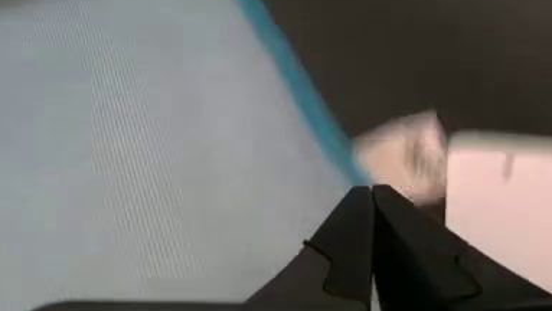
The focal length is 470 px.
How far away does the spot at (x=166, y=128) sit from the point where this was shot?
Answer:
16.8 cm
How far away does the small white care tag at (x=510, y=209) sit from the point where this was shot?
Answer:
13.5 cm
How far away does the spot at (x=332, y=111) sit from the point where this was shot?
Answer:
16.2 cm
